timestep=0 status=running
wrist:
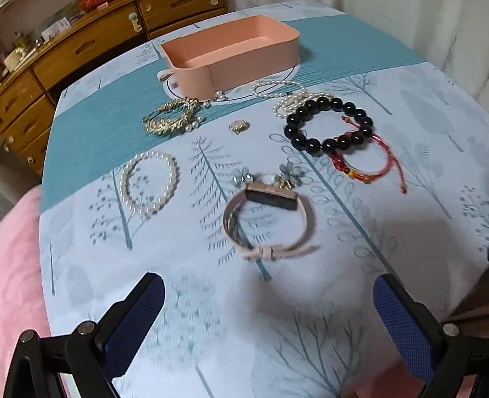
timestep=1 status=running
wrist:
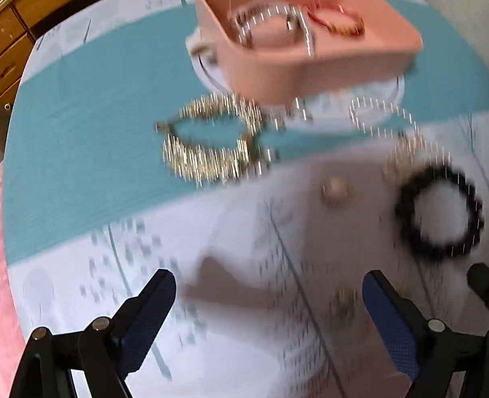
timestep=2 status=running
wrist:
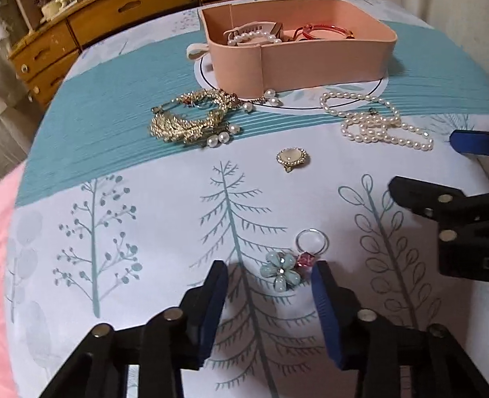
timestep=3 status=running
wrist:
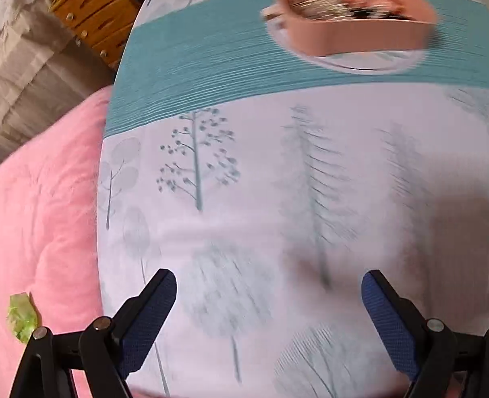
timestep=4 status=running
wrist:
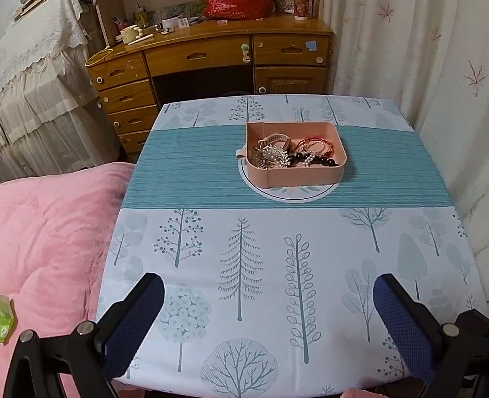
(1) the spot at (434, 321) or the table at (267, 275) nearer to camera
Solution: The spot at (434, 321)
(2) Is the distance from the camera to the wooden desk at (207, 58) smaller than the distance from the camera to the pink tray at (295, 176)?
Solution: No
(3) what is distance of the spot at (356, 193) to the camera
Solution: 16.3 inches
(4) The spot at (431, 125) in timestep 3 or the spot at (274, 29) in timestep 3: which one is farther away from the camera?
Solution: The spot at (274, 29) in timestep 3
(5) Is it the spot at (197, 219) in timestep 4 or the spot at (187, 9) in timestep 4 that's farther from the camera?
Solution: The spot at (187, 9) in timestep 4
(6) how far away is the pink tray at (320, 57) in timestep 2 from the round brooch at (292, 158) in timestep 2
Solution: 3.6 inches
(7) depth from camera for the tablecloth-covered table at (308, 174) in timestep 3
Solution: 7.9 inches
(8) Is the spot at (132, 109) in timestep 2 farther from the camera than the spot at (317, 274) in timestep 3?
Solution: Yes
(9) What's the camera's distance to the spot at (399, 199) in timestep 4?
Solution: 15.6 inches
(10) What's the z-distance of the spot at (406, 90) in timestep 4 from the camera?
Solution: 20.8 inches
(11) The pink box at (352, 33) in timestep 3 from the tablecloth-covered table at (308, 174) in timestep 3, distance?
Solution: 6.0 inches
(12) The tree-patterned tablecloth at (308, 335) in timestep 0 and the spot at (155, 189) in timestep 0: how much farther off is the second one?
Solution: 3.2 inches
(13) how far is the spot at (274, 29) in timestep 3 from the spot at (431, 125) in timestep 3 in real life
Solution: 8.1 inches
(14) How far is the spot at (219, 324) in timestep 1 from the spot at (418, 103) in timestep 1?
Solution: 9.6 inches
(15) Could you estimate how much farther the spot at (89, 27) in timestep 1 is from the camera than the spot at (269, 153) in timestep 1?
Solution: 2.3 inches
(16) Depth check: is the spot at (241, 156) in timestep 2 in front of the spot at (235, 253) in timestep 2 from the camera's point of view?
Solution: No
